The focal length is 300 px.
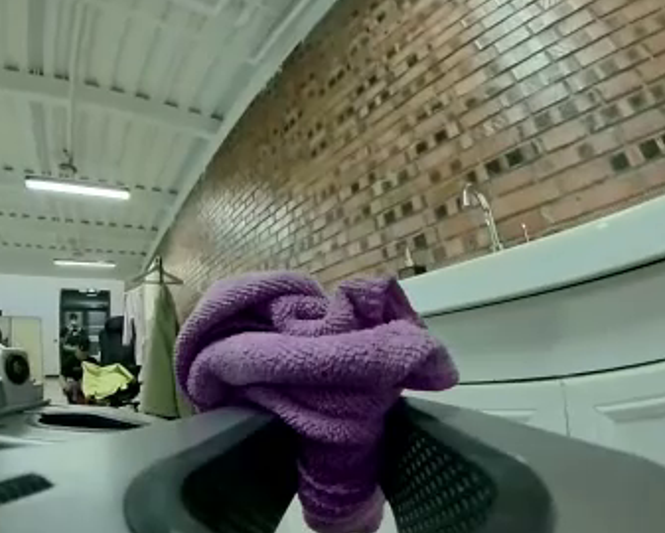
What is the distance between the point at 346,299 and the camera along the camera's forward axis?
0.095 metres

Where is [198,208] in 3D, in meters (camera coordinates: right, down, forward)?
(-1.333, -0.567, 2.774)

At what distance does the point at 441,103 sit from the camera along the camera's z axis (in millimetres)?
879

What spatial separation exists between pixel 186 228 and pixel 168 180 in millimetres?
951

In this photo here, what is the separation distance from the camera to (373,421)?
0.089 meters

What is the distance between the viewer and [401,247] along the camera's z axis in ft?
3.259

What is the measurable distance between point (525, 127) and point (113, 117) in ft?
10.497

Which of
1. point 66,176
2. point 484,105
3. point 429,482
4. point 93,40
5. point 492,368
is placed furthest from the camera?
point 66,176

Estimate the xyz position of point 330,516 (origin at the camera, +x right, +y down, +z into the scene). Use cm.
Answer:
(-0.1, 9.7, 9.7)

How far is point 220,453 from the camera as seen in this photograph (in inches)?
2.60

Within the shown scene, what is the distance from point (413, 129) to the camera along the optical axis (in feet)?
3.159

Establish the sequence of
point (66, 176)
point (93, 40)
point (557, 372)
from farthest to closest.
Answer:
point (66, 176) → point (93, 40) → point (557, 372)

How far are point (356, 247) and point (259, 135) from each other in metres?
1.210

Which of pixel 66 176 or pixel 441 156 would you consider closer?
pixel 441 156

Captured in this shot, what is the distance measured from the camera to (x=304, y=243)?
140.7 cm

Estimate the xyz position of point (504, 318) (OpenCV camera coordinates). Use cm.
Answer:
(20.3, 6.4, 32.2)

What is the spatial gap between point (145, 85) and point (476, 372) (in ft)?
9.686

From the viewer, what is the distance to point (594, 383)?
0.238m

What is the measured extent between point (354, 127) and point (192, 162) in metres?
2.651

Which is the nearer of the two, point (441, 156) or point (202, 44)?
point (441, 156)

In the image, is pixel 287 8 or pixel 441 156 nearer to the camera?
pixel 441 156

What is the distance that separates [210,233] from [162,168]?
155.5 centimetres

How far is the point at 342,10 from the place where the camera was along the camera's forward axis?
4.205 feet
